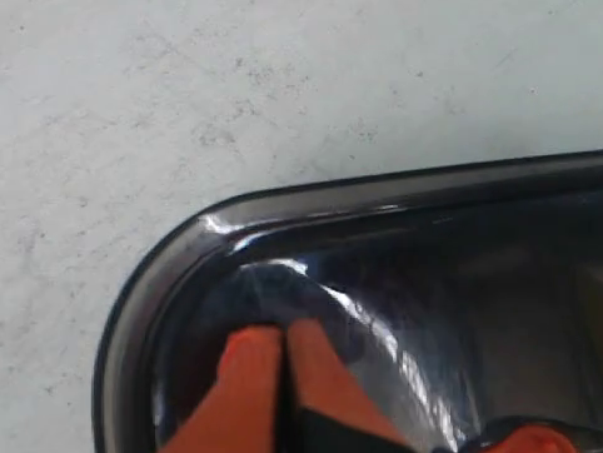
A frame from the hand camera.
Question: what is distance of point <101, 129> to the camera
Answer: 0.188 m.

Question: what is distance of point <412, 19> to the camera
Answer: 0.234 m.

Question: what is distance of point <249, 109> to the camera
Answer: 0.205 m.

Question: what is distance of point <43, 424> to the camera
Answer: 0.167 m.

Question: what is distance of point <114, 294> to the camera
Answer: 0.179 m.

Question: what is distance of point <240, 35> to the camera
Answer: 0.210 m.

